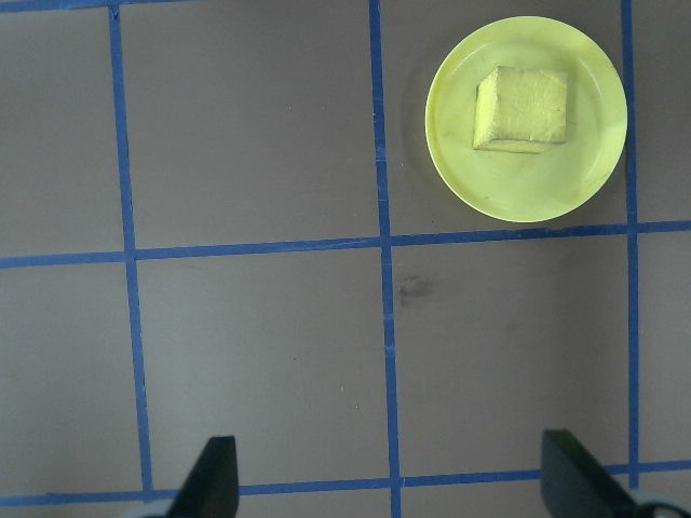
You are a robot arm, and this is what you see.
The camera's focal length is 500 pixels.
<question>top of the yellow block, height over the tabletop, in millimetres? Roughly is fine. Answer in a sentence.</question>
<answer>Measured up from the tabletop, the highest point of the yellow block is at 62 mm.</answer>
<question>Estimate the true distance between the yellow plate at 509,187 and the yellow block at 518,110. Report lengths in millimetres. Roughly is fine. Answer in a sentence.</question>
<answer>In the real scene, the yellow plate at 509,187 and the yellow block at 518,110 are separated by 83 mm, point to point.</answer>
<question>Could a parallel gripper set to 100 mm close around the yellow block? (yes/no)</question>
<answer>Yes.</answer>
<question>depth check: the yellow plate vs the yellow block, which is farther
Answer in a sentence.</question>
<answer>When the yellow plate and the yellow block are compared by camera distance, the farther is the yellow plate.</answer>
